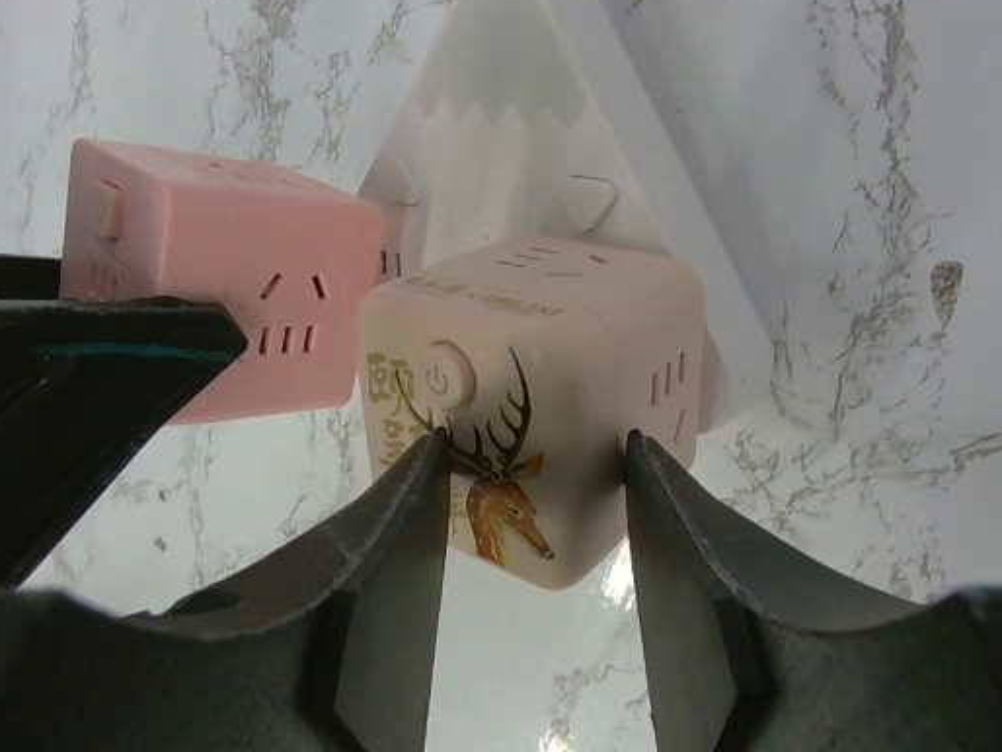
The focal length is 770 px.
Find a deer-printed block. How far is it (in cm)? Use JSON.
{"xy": [537, 347], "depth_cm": 13.2}
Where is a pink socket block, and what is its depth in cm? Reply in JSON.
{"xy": [254, 238], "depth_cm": 17.9}
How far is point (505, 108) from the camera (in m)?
0.199
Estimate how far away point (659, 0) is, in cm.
22.2
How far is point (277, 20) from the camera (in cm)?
31.5
